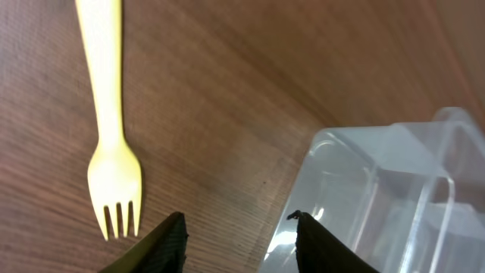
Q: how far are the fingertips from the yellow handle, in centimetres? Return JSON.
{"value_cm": 13.1}

